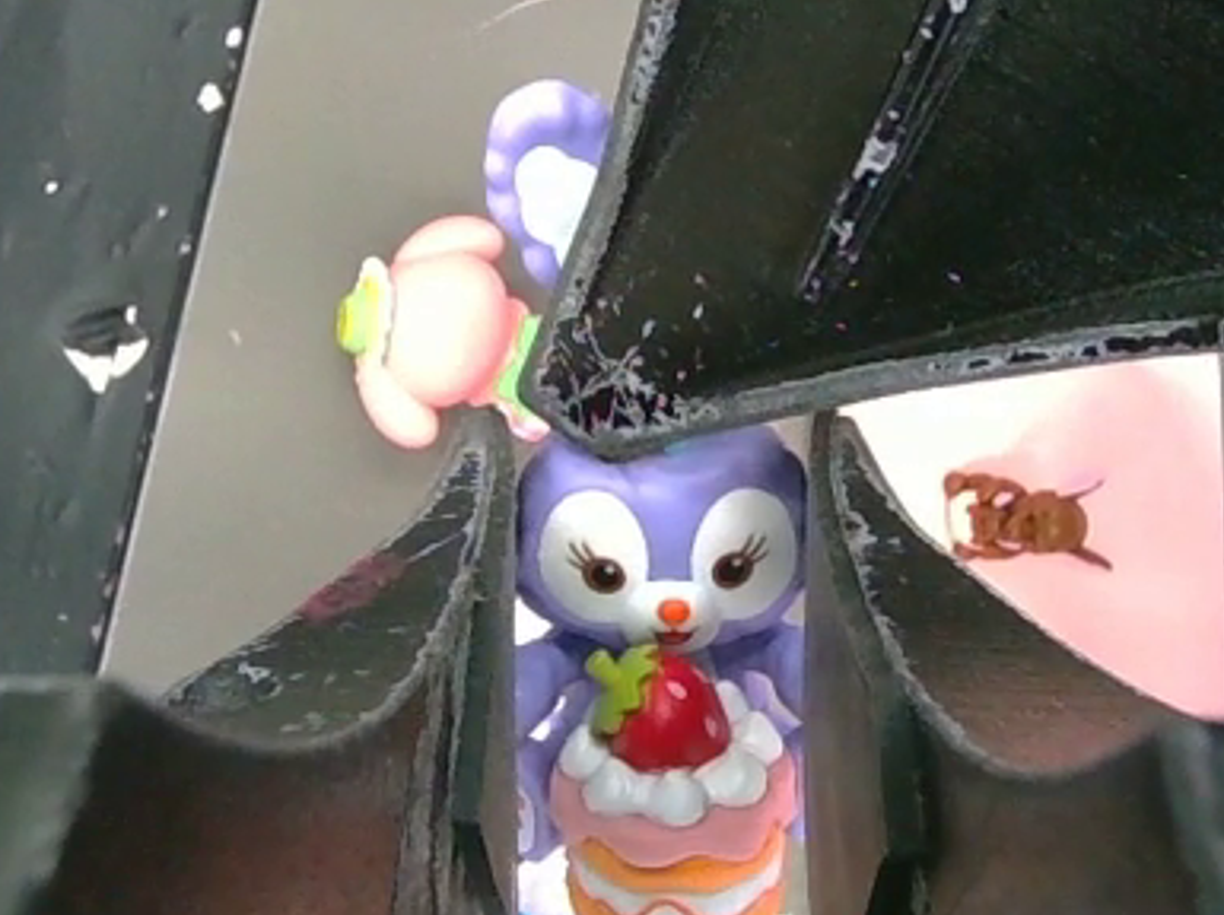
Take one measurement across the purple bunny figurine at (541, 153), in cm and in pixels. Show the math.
True size ≈ 1.8 cm
Edge pixels: (515, 245), (562, 80)
Apparent size = √((562 - 515)² + (245 - 80)²) = 172 px
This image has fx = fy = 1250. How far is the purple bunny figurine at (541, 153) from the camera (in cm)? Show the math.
Distance = focal length · true size / apparent size = 1250 · 1.8 / 172 = 13.1 cm
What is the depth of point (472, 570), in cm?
9.7
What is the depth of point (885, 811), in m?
0.061
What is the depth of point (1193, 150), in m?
0.096
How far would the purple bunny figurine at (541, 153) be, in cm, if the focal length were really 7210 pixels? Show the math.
Distance = focal length · true size / apparent size = 7210 · 1.8 / 172 = 75.5 cm
